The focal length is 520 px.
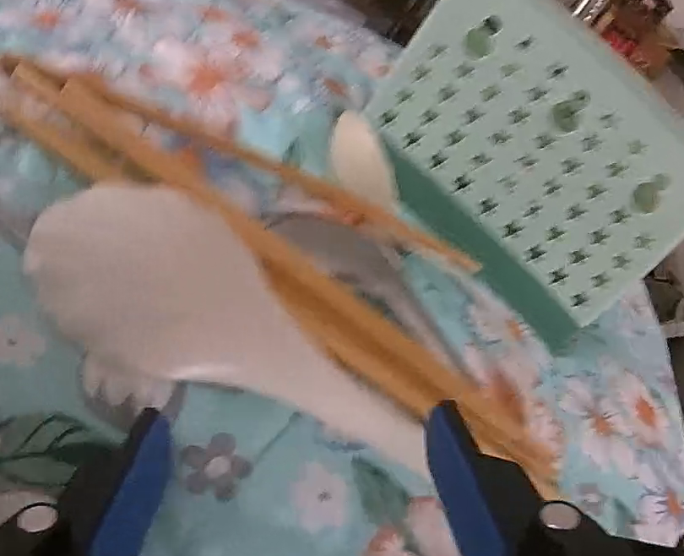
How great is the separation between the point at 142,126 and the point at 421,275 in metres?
0.140

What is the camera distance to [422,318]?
0.654 ft

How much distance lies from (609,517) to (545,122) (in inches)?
7.72

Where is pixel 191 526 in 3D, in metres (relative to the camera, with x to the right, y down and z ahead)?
(-0.033, 0.055, 0.103)

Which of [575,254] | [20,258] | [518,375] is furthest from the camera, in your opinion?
[575,254]

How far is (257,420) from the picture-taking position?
0.446 ft

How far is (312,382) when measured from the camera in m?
0.155

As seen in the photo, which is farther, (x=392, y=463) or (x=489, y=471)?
(x=392, y=463)

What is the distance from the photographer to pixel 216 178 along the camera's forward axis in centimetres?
20.4

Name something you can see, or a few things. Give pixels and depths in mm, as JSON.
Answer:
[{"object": "white rice paddle", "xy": [166, 297], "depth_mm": 144}]

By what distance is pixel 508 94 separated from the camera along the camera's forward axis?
0.252m

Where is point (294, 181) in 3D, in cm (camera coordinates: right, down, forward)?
(-2.0, -4.1, 21.9)

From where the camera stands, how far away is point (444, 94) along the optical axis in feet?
0.886

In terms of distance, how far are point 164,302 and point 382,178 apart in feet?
0.502

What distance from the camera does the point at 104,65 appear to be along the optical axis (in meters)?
0.207

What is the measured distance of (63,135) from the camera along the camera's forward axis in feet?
0.535

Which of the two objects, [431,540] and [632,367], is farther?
[632,367]

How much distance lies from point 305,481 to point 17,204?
11.8cm
